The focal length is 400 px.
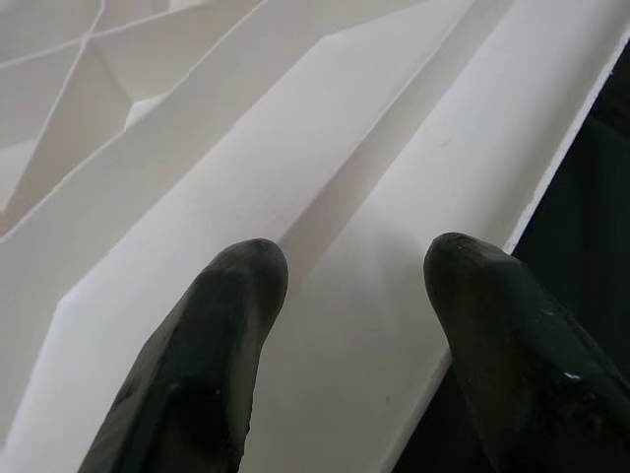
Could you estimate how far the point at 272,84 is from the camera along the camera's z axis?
7.88 inches

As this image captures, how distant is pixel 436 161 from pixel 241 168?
82 millimetres

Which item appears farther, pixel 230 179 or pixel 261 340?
pixel 230 179

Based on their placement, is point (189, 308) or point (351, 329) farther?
point (351, 329)

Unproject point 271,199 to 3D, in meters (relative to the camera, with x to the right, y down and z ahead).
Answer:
(-0.019, -0.014, 0.160)

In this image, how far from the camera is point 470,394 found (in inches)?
3.13

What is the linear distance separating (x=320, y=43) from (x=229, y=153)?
8.0 cm

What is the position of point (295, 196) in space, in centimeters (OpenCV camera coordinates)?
(-0.9, -1.5, 15.8)

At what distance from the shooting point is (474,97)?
0.165 meters

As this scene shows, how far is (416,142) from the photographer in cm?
15.8

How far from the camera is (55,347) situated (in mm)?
141

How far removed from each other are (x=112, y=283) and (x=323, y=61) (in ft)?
0.471

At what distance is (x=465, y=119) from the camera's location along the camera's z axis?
6.29 inches

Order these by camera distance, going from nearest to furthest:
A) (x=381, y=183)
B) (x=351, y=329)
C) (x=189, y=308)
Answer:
(x=189, y=308) < (x=351, y=329) < (x=381, y=183)

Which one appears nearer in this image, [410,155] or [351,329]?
[351,329]

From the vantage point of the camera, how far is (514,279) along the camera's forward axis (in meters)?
0.070

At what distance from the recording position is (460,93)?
166 millimetres

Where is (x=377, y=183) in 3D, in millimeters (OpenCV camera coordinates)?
(22, -19, 151)

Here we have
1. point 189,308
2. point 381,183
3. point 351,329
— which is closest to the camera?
point 189,308

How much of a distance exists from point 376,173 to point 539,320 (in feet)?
0.326

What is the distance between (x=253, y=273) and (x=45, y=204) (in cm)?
11.0

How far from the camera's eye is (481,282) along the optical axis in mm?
74
